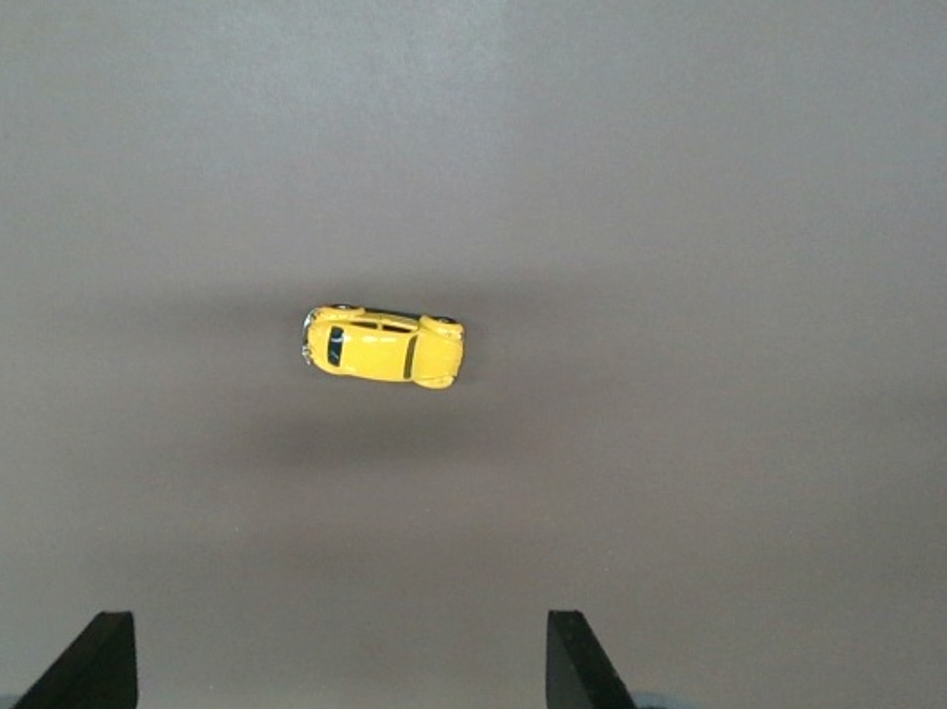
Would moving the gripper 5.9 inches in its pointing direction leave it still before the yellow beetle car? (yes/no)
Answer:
Yes.
